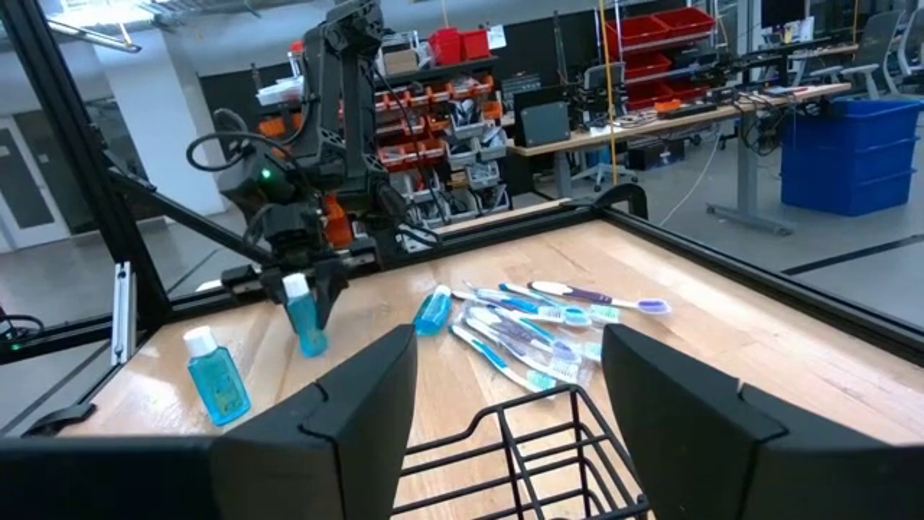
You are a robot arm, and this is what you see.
After rotating the frame by 180°, which direction from the toothbrush located at 650,305, right or left, would you look to find the white cap located at 199,340? right
From the camera's view, does putting your hand on the left side of the toothbrush located at 650,305 and pushing move the toothbrush located at 650,305 toward the white cap located at 199,340? no
On a centred gripper, which side is a bumper pad against the blue bottle located at 212,370 least needed, left or right? right
Would the blue bottle located at 212,370 be in the half of this photo touching the neighbouring image if the neighbour went on the right? no
